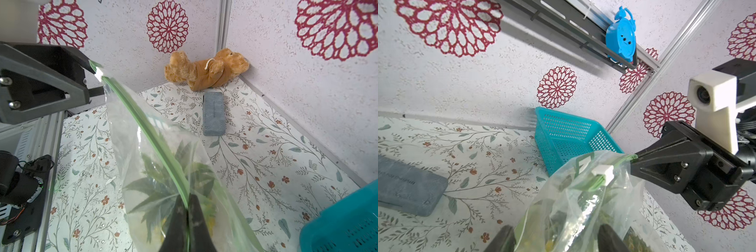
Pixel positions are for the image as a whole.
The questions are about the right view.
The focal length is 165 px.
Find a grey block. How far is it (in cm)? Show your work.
Pixel: (386, 180)
Edges: (383, 207), (394, 160)
Size in the image = sqrt((394 - 383)^2 + (207 - 160)^2) = 48 px
Real size: about 8.1 cm
Depth = focal length * real size / size in the image = 165 * 8.1 / 48 = 27.8 cm
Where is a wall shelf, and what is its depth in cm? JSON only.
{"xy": [565, 21], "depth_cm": 34.7}
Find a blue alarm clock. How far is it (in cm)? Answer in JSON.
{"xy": [620, 41], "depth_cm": 46.9}
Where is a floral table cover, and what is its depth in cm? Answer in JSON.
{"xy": [412, 236], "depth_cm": 27.4}
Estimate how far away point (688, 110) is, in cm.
70.8
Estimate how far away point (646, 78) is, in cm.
79.1
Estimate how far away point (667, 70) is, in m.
0.773
